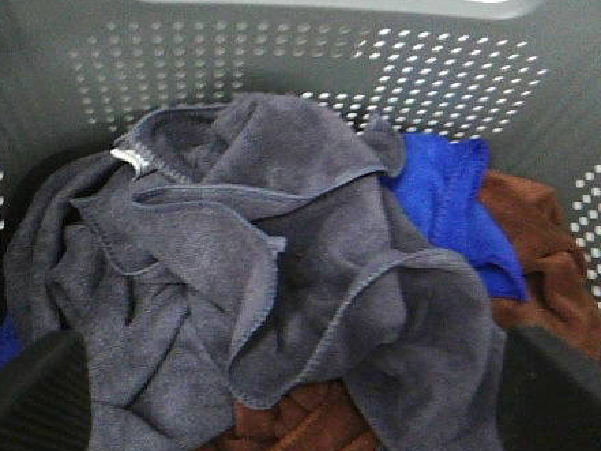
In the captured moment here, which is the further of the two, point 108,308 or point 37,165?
point 37,165

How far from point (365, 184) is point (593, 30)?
14.0 centimetres

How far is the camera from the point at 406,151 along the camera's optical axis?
0.384 metres

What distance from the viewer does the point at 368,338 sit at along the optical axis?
30.8 cm

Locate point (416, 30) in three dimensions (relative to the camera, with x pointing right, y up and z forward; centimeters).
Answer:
(5.8, 9.8, 33.5)

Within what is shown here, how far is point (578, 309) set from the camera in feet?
1.182

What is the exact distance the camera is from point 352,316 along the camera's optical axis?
1.000ft

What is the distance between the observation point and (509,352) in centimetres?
11.9

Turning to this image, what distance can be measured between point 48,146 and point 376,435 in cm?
24.2

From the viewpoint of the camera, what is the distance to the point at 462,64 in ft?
1.190

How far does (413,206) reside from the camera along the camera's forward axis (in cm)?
37.4

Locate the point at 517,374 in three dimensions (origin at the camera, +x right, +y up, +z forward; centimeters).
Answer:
(3.6, -2.5, 11.5)

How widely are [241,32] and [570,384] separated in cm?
26.7

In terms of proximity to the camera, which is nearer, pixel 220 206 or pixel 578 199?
pixel 220 206

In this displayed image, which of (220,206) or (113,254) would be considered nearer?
(220,206)

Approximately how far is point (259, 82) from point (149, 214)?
10.4 cm

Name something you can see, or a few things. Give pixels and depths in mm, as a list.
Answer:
- towel [270,299]: 279 mm
- blue cloth [446,195]: 380 mm

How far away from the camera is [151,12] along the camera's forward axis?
308 mm
